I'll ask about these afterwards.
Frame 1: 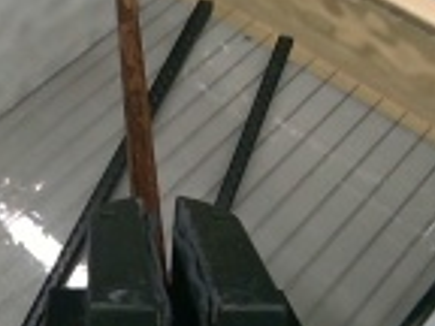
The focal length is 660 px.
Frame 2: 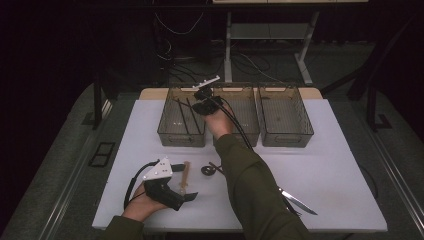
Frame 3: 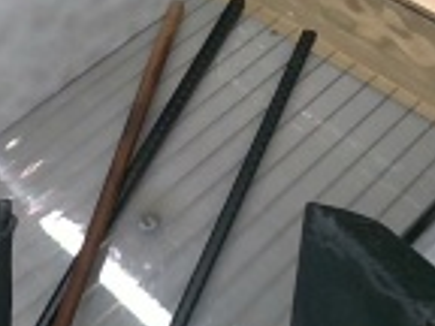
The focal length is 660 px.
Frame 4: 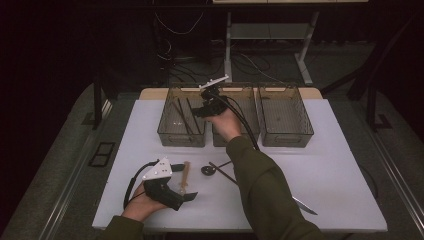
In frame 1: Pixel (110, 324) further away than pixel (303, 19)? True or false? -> False.
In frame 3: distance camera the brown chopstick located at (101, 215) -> 9.4 in.
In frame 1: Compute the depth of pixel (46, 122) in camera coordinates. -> 9.4 in.
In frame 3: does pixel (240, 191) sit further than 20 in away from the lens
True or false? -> False.
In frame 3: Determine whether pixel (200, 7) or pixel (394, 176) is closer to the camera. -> Pixel (394, 176).
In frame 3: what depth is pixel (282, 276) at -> 9.2 in.
